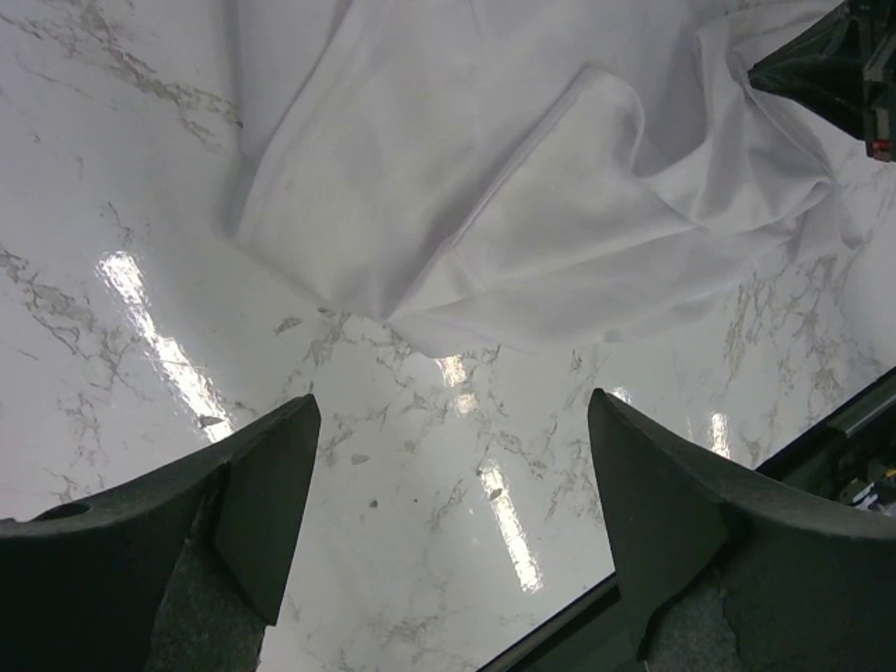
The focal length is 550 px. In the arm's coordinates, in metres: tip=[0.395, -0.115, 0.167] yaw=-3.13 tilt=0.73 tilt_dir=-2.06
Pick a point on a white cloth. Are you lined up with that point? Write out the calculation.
White cloth: at (521, 174)
Spot straight below the gripper: (338, 309)
Error right in the picture ≈ 0.102 m
Error up in the picture ≈ 0.067 m
Picture right, in the arm's axes = (cos(yaw), sin(yaw)) = (cos(-3.13), sin(-3.13)) = (-1.000, -0.012)
Picture up, in the arm's axes = (-sin(yaw), cos(yaw)) = (0.012, -1.000)
Move = error right × picture right + error up × picture up = 0.102 × (-1.000, -0.012) + 0.067 × (0.012, -1.000) = (-0.101, -0.068) m
Goal = tip + move = (0.395, -0.115) + (-0.101, -0.068) = (0.294, -0.183) m
Length of the move = √((-0.101)² + (-0.068)²) = 0.122 m
Lined up (within 0.02 m)? 0.122 ≥ 0.02, so no
